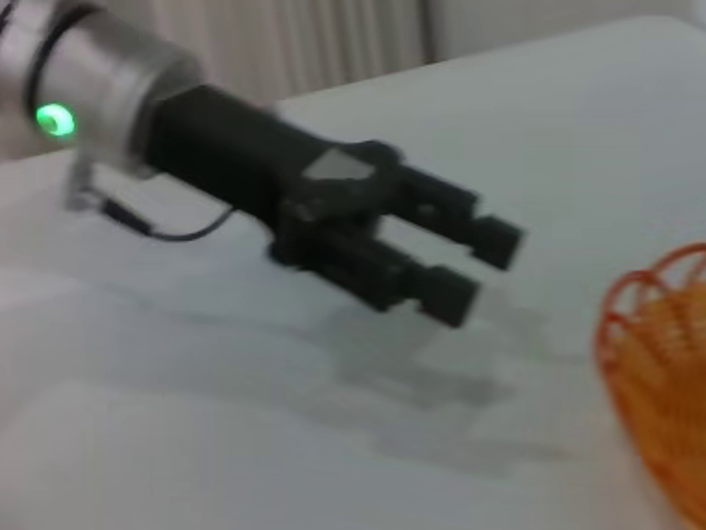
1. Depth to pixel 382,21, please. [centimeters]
154.7
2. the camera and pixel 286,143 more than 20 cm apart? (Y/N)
Y
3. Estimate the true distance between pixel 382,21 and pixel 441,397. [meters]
1.159
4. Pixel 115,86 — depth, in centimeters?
41.2
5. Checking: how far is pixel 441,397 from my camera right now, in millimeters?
454
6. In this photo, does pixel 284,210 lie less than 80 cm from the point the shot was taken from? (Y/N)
Y
